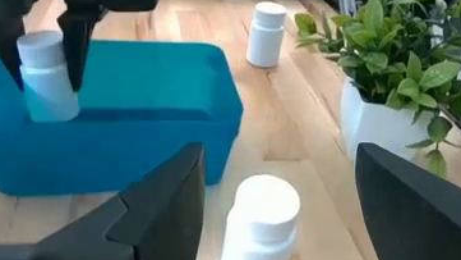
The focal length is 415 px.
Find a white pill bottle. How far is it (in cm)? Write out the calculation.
Pixel: (47, 81)
Endpoints: (23, 81), (66, 72)
Span in pixels = sqrt((66 - 23)^2 + (81 - 72)^2) = 44 px
Actual span: about 3.1 cm
Depth = focal length * actual span / span in pixels = 415 * 3.1 / 44 = 29.2 cm
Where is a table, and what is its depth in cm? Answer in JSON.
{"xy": [325, 151], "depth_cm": 38.3}
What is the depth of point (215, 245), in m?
0.282
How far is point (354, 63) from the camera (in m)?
0.315
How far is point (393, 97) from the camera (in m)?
0.297
